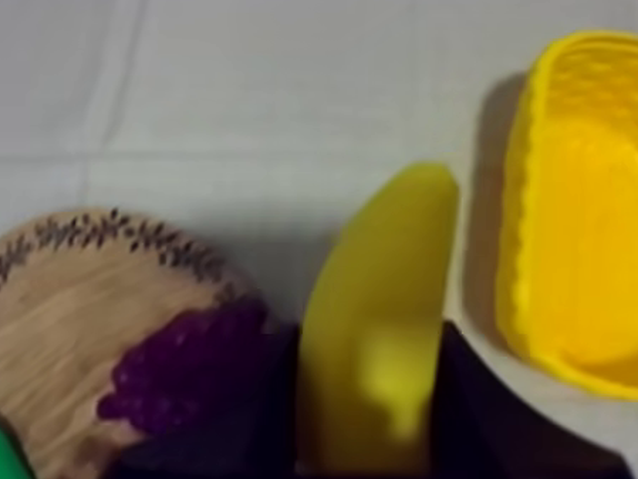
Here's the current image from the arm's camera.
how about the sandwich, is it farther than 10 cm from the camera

No sandwich visible.

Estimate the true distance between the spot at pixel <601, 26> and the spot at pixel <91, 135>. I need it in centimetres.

43.1 cm.

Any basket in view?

Yes.

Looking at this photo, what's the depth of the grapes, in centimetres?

30.8 cm.

